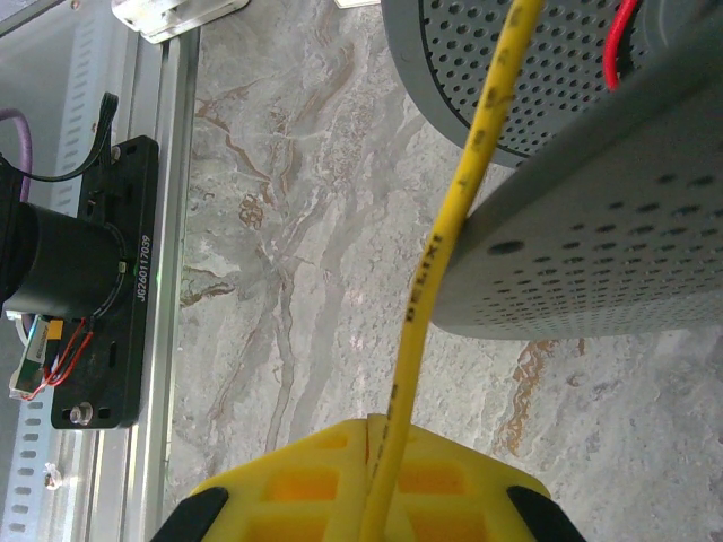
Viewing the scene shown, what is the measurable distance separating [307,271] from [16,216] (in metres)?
0.154

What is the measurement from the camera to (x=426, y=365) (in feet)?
0.660

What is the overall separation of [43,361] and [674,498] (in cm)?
36.0

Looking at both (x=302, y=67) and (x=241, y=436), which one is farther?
(x=302, y=67)

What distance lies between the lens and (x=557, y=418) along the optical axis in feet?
0.572

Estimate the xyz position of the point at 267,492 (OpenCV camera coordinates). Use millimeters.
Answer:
(-14, 32, 64)

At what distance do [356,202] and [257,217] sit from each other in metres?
0.066

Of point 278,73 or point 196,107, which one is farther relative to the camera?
point 196,107

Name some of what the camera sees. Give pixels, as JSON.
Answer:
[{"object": "cable", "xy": [452, 226]}]

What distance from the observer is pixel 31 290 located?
234mm

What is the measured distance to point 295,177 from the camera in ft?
0.844

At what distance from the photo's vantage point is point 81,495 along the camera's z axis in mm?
273

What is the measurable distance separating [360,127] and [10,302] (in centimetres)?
20.9

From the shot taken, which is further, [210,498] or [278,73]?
[278,73]

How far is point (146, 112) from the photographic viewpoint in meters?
0.332

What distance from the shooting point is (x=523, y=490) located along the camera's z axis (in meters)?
0.062

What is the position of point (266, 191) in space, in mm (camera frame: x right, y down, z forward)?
(-58, -48, 265)

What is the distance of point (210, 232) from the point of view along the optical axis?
276 mm
